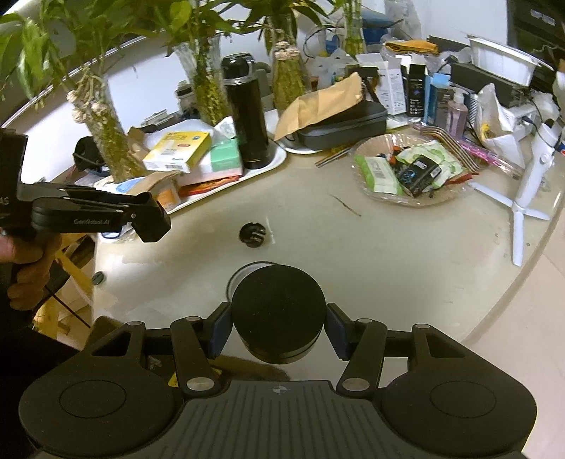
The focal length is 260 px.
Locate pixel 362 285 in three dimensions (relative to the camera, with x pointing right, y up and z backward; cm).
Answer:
(10.5, -5.2, -32.6)

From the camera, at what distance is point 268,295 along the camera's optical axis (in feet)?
0.432

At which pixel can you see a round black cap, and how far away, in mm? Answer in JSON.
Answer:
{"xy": [278, 312], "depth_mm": 125}

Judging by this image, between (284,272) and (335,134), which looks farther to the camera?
(335,134)

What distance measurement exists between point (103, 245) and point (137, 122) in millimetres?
698

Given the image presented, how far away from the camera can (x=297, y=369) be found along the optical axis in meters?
0.270

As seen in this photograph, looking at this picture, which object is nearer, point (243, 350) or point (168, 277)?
point (243, 350)

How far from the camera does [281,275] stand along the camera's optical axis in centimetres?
14.0

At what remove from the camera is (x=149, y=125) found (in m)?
0.739

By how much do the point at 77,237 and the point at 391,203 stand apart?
0.945 meters

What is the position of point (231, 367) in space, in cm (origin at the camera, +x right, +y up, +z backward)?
(-4.5, -11.4, -22.7)

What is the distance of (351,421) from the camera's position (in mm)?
44

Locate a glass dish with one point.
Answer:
(419, 201)

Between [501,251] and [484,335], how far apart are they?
155mm

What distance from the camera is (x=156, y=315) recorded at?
0.340 meters

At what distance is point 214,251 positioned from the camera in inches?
15.89

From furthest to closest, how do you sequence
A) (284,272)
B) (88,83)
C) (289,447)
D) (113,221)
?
(88,83) > (113,221) > (284,272) > (289,447)

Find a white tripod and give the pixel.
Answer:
(529, 176)

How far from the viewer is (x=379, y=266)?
34.0 centimetres

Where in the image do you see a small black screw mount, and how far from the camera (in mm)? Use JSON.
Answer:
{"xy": [252, 234], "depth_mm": 385}

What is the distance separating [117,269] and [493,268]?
0.623m
